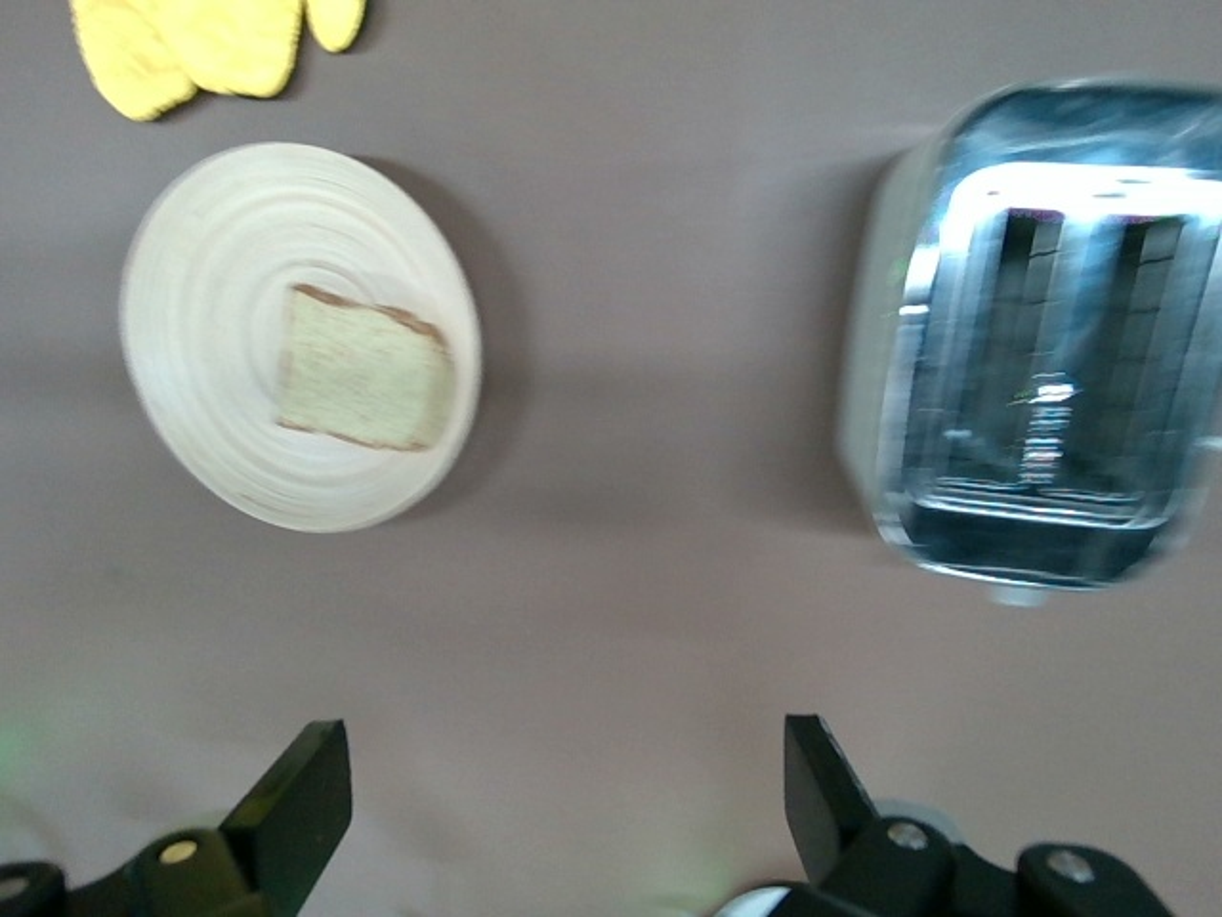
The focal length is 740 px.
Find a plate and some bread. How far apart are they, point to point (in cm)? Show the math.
Plate: pixel (230, 270), depth ≈ 59.1 cm
Bread: pixel (365, 369), depth ≈ 57.6 cm
Difference across the image ≈ 14.2 cm
Depth difference = 59.1 − 57.6 = 1.5 cm
Straight-line distance = √(difference across the image² + depth difference²) = √(14.2² + 1.5²) = 14.3 cm
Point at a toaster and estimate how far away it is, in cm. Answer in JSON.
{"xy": [1047, 344], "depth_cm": 36.5}
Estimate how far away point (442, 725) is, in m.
0.694
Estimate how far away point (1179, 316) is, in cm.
35.5
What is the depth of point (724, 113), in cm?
52.3
